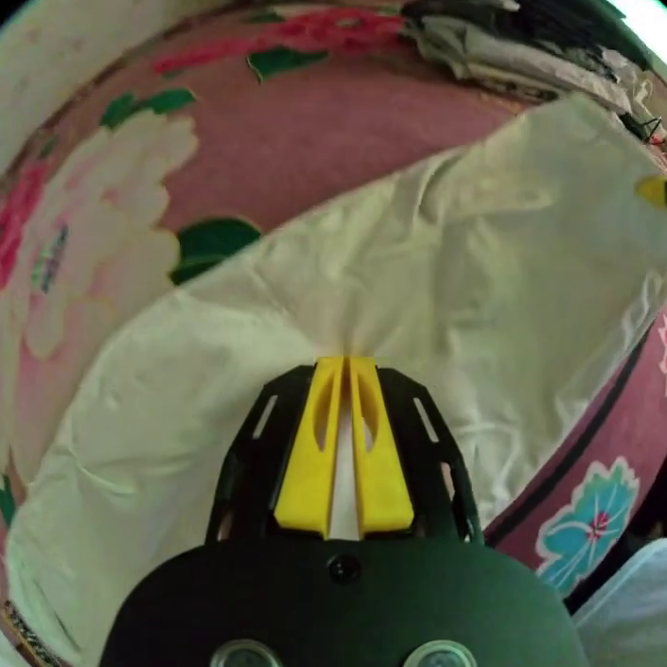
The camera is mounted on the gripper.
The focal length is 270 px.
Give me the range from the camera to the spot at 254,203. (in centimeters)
22.1 cm
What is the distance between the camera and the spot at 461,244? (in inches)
7.5 in
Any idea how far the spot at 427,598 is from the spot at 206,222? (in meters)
0.276 m
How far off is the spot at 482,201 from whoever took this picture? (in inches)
7.9 in
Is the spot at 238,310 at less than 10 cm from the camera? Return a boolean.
False
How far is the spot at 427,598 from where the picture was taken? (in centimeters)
3.3 cm
